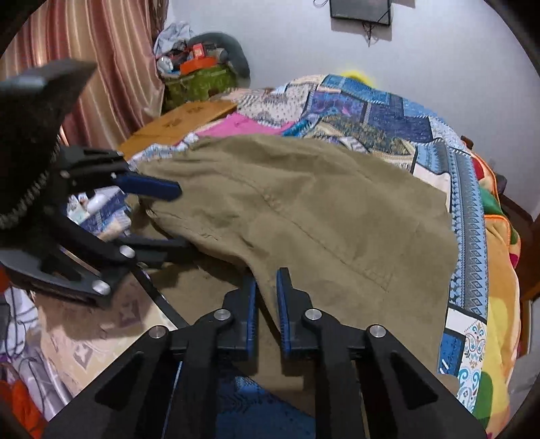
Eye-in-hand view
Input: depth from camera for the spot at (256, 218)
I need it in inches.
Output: 6.1in
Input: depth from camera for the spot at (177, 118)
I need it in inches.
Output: 28.4in
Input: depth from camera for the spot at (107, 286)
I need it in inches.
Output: 3.0in
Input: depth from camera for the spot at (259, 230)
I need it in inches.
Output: 5.8in
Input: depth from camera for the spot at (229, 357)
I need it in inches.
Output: 2.6in
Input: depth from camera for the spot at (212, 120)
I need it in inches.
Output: 26.6in
